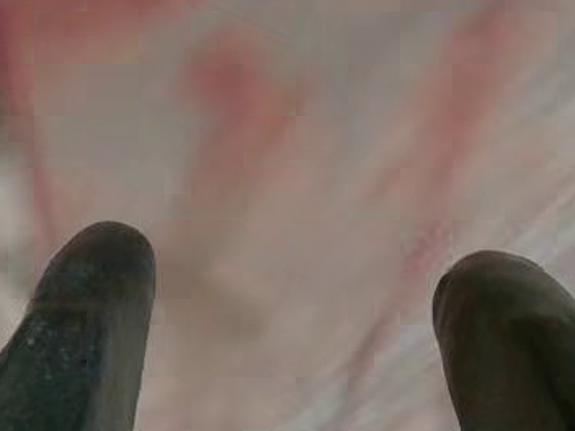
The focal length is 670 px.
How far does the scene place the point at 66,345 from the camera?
0.208ft

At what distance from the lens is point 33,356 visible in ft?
0.20

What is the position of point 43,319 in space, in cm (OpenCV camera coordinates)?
(-2.6, 1.1, 6.8)

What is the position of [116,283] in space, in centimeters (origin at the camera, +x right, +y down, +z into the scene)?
(-2.1, 0.8, 7.9)

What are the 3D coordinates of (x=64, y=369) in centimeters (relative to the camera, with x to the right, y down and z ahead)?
(-2.1, 1.4, 6.0)

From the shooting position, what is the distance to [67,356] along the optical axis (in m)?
0.06

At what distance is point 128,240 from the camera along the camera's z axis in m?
0.09

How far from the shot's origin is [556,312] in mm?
79

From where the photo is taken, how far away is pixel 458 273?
98 mm

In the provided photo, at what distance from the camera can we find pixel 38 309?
0.231ft

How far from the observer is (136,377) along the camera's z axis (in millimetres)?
84

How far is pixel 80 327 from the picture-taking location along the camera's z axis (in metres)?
0.07
